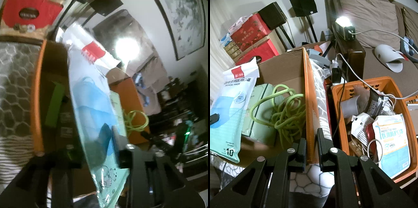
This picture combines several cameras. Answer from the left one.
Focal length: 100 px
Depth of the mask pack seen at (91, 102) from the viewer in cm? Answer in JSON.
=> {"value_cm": 11.2}
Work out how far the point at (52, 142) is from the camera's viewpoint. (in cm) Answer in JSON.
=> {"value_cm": 16.5}
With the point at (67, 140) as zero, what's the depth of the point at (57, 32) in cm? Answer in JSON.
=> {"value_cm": 25.0}
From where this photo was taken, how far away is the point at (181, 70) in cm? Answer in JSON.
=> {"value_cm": 204.3}
